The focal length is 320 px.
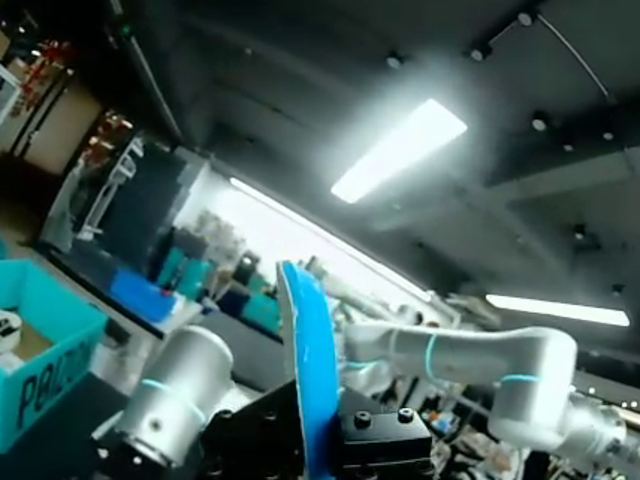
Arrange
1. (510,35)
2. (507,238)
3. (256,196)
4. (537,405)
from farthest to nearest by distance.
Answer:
(256,196) → (507,238) → (510,35) → (537,405)

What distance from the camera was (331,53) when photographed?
7.577 feet

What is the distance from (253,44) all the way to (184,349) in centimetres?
303.3

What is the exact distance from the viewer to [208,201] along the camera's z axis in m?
4.295

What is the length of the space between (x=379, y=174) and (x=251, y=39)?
5.818ft

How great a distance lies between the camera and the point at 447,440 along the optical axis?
5.761 feet

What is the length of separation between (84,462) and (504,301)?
463.9cm

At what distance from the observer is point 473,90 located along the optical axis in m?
1.887

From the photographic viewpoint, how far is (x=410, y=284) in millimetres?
4589

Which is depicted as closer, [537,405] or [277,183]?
[537,405]

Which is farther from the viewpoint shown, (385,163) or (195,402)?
(385,163)

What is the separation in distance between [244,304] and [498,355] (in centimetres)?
257.2

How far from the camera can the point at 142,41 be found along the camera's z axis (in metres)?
2.563

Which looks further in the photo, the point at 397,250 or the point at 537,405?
the point at 397,250

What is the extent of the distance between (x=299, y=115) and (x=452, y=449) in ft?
11.147

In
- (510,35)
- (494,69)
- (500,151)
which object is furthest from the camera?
(500,151)

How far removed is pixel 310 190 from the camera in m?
4.543

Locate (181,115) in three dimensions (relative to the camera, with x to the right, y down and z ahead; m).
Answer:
(-1.842, -1.717, 3.760)

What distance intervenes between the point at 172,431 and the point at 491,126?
8.379 feet

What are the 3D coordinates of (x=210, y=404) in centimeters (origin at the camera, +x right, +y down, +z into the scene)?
(-14.4, 21.2, 35.4)

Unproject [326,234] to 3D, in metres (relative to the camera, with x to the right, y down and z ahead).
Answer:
(0.097, -0.086, 4.538)

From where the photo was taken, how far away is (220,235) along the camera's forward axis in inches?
162.68

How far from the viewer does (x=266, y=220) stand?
14.577 ft
